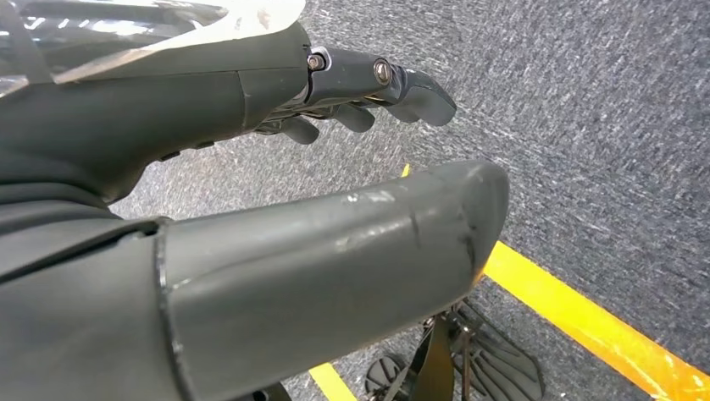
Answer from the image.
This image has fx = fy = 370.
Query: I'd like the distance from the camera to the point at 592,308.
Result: roughly 18.0 inches
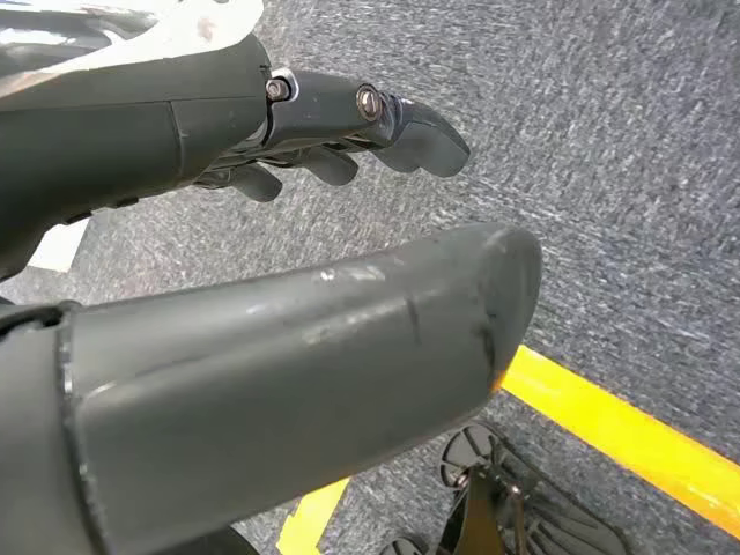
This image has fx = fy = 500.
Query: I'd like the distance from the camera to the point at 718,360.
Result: roughly 18.2 inches
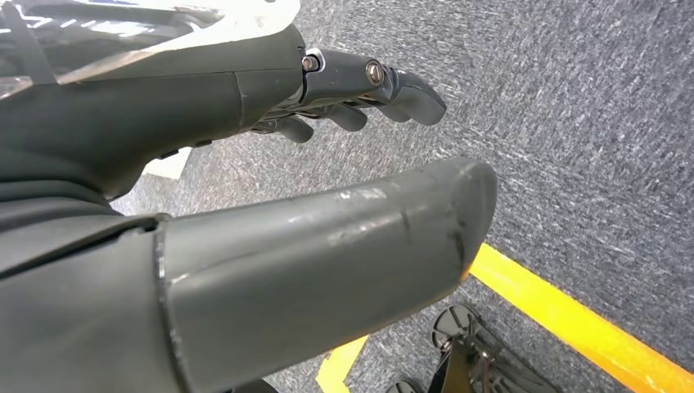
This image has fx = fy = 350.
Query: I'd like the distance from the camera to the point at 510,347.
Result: roughly 19.4 inches
